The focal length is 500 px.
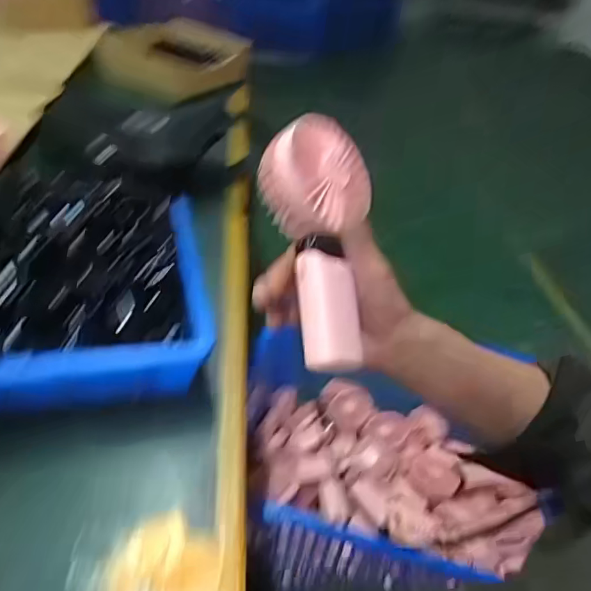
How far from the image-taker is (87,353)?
0.381 meters

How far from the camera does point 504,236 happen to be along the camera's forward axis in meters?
2.018

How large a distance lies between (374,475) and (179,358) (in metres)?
0.627

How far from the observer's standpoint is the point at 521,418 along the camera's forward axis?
0.405 m

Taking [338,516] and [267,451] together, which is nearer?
[338,516]

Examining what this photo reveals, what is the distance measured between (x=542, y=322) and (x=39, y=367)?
6.369 feet

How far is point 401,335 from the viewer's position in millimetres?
376

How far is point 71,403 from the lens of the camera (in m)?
0.397

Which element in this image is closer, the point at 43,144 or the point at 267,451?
the point at 43,144

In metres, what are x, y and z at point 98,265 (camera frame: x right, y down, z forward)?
(-0.178, -0.027, 0.453)

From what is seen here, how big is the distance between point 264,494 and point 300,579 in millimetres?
223

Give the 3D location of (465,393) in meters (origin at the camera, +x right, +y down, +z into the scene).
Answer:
(0.135, 0.077, 0.398)

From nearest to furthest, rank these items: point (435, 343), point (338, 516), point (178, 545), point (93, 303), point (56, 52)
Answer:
point (178, 545) < point (435, 343) < point (93, 303) < point (338, 516) < point (56, 52)

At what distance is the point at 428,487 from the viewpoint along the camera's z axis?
3.015 feet

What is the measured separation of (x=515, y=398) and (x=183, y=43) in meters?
0.995

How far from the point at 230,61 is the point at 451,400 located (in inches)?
33.12

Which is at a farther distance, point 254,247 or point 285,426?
point 285,426

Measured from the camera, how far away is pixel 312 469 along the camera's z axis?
3.278 ft

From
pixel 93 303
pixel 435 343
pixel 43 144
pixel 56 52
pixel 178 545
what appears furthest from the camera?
pixel 56 52

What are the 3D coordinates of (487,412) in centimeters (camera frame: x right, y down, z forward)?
(15.4, 9.4, 40.3)

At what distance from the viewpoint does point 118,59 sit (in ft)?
3.038

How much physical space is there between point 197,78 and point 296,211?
76.2cm

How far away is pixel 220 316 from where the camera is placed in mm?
509
